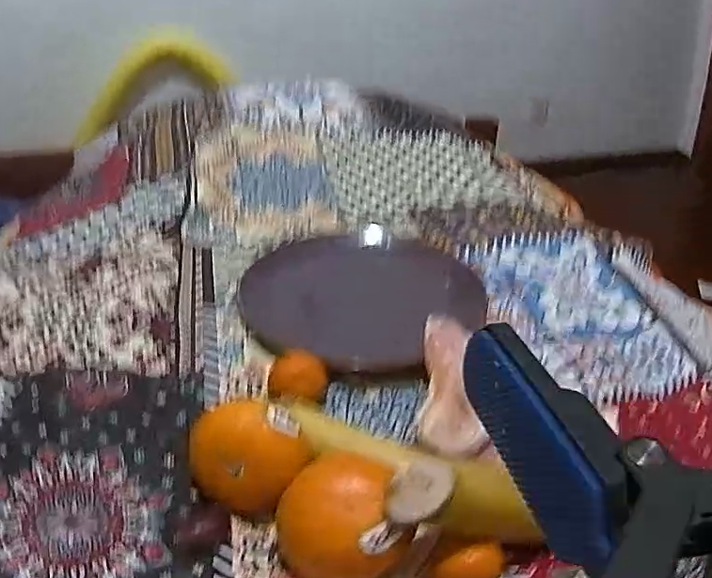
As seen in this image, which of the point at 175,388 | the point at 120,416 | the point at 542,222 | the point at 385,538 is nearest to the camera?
the point at 385,538

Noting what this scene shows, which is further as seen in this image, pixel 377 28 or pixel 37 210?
pixel 377 28

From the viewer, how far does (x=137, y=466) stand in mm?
299

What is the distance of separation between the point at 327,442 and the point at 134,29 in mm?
1438

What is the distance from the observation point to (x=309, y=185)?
67.1 centimetres

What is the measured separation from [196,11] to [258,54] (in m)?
0.218

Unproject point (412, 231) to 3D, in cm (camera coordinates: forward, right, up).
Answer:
(61.5, 6.0, 5.9)

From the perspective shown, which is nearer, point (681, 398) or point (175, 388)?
point (175, 388)

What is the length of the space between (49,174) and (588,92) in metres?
1.839

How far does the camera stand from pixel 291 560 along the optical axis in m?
0.259

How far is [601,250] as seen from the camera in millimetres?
565

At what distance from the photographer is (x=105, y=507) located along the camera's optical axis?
0.271 meters

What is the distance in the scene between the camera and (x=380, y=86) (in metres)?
1.696

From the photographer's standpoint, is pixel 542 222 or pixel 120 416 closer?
pixel 120 416

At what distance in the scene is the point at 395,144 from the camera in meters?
0.786

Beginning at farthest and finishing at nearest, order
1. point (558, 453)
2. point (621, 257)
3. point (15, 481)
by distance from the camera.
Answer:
point (621, 257) > point (15, 481) > point (558, 453)

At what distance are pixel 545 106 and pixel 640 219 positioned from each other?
0.541 meters

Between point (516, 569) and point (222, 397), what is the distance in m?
0.209

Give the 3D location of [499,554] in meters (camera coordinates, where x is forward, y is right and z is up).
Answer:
(0.258, 0.075, -0.132)

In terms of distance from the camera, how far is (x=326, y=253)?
0.513 meters

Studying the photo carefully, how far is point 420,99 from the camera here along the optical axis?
5.787 feet

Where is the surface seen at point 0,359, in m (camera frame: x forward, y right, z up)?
(0.350, -0.242, -0.061)

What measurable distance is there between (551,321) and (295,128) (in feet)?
1.475
